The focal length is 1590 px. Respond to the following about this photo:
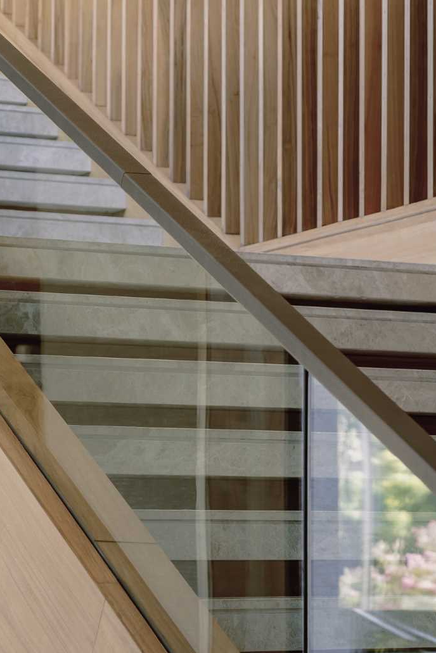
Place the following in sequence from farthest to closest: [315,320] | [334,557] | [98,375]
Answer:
[315,320] > [98,375] > [334,557]

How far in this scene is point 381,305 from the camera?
380 cm

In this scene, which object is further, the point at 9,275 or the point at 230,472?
the point at 9,275

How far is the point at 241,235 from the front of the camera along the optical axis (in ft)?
15.2

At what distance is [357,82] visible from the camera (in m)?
4.14

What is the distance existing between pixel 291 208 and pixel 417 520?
109 inches

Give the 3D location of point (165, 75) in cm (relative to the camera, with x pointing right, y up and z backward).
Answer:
(-16, 78, -490)

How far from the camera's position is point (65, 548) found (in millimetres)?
2283

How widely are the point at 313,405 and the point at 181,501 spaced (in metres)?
0.32

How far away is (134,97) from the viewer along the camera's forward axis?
199 inches

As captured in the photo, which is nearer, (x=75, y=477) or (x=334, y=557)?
(x=334, y=557)

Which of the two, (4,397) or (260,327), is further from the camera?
(4,397)

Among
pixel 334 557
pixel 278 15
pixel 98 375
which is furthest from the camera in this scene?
pixel 278 15

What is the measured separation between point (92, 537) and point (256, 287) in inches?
21.6

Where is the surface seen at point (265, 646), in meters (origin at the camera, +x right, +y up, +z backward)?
(0.05, -0.37, -1.89)

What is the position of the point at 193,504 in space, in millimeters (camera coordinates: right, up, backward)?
(-32, -224, -2050)

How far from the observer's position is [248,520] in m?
1.94

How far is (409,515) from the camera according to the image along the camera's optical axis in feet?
5.58

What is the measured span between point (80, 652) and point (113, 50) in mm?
3202

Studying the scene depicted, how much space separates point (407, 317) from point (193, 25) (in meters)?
1.55

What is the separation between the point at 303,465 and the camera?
6.07 feet

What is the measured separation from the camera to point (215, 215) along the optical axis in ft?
15.4

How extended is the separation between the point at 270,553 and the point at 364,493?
0.63 feet
